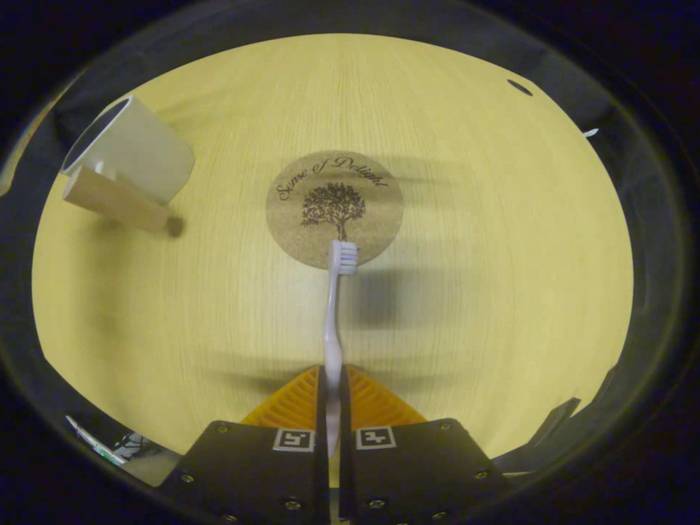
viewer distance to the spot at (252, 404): 0.14 m
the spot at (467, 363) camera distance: 0.14 m
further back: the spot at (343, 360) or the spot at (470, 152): the spot at (470, 152)
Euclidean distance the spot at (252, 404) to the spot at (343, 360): 0.09 m
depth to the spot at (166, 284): 0.15 m
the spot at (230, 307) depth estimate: 0.15 m
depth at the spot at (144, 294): 0.15 m
